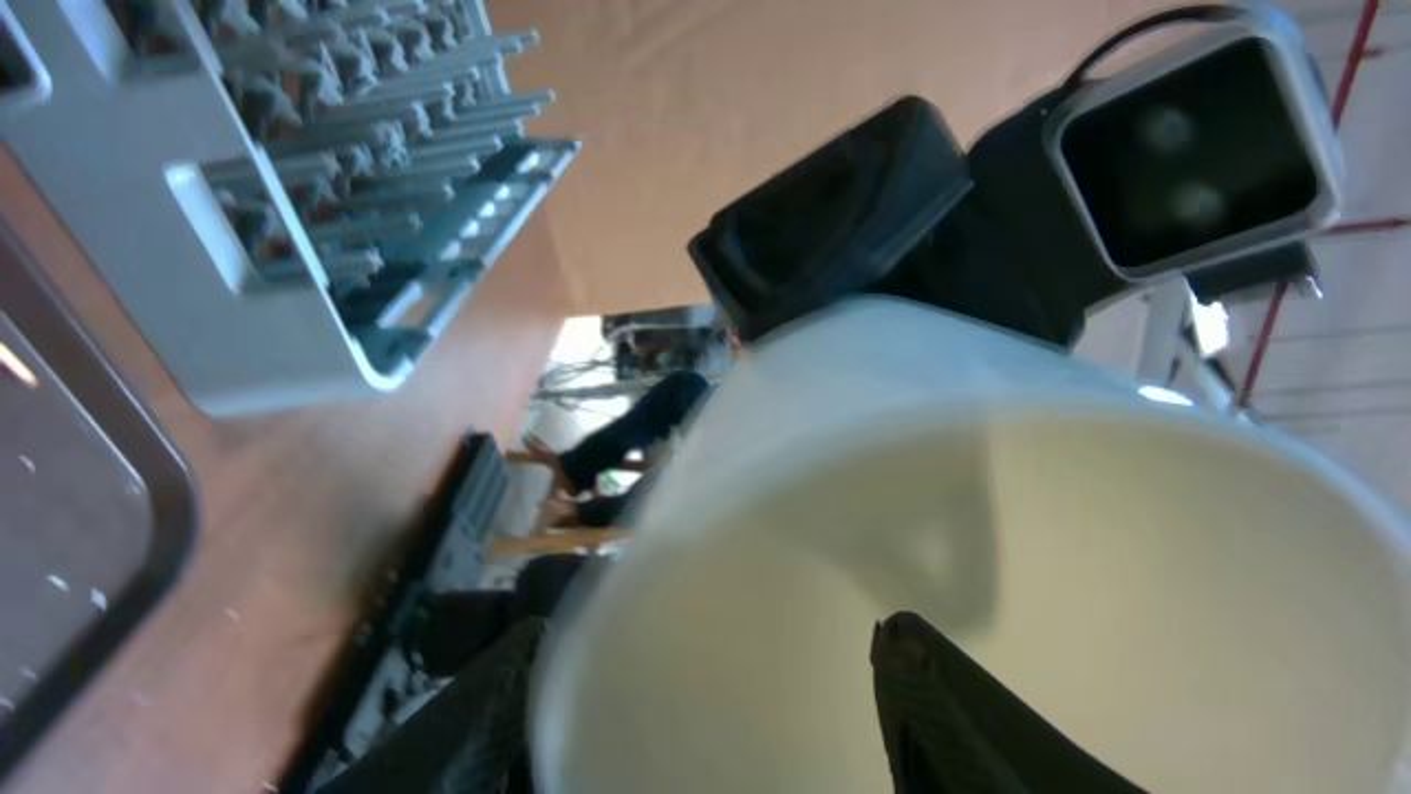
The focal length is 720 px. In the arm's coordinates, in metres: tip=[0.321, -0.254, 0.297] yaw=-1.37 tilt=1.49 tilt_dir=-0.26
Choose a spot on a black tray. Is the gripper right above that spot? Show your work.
Black tray: at (95, 477)
Going straight down, the gripper lands: left of the image
Offset right in the image: about 0.126 m
Offset up in the image: about 0.129 m
Image right, in the arm's axes = (cos(yaw), sin(yaw)) = (cos(-1.37), sin(-1.37)) = (0.199, -0.980)
Image up, in the arm's axes = (-sin(yaw), cos(yaw)) = (0.980, 0.199)
Move = offset right * image right + offset up * image up = 0.126 * (0.199, -0.980) + 0.129 * (0.980, 0.199) = (0.151, -0.098) m
New position = tip + move = (0.321, -0.254) + (0.151, -0.098) = (0.472, -0.352) m
Length of the move = sqrt(0.151^2 + (-0.098)^2) = 0.180 m
Lined up (within 0.02 m)? 0.180 >= 0.02, so no
